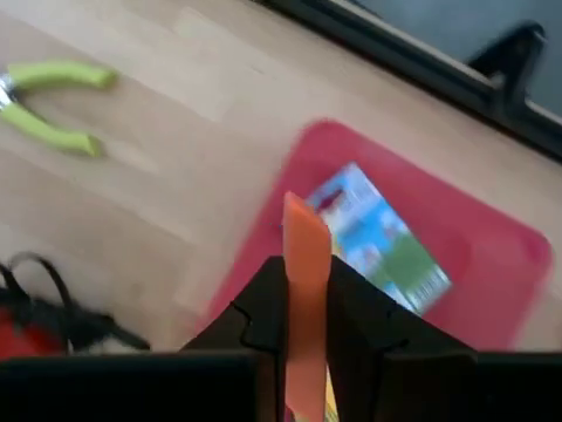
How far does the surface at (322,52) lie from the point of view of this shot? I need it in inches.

12.0 inches

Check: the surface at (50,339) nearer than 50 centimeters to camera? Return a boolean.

True

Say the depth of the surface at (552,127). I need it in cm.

30.7 centimeters

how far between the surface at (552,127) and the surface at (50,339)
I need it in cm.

40.8 centimeters

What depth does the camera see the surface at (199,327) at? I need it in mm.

291 millimeters

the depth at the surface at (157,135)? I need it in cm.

29.0 centimeters

